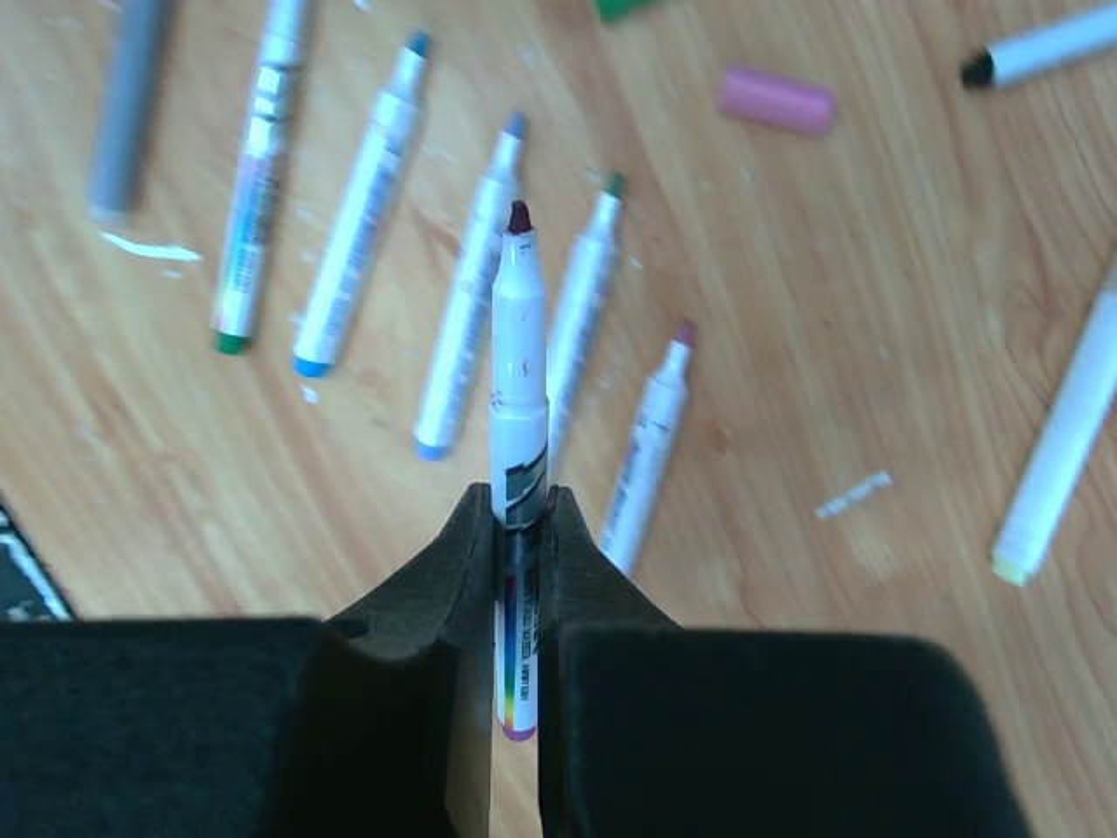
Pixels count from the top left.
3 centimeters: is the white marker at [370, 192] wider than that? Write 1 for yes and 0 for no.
0
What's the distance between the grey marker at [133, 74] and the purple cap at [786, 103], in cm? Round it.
Around 19 centimeters, point to point.
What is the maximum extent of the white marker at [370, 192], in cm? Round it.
About 11 centimeters.
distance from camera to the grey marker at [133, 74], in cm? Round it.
20 centimeters from the camera.
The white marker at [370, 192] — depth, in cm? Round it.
21 centimeters or so.
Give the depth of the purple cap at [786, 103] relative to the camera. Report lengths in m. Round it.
Somewhere near 0.19 meters.
